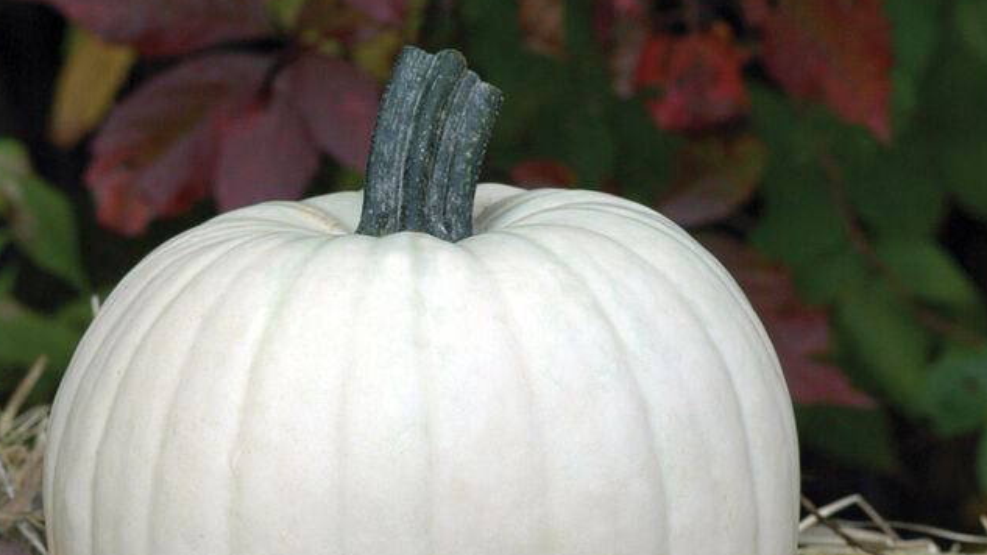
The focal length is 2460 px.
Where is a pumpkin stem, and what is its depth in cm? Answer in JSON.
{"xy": [428, 147], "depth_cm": 81.2}
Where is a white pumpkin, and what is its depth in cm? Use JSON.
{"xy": [426, 491], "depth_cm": 74.3}
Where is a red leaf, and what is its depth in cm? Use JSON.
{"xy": [156, 0], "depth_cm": 98.2}
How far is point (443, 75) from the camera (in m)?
0.821
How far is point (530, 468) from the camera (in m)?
0.748
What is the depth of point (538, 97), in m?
1.125
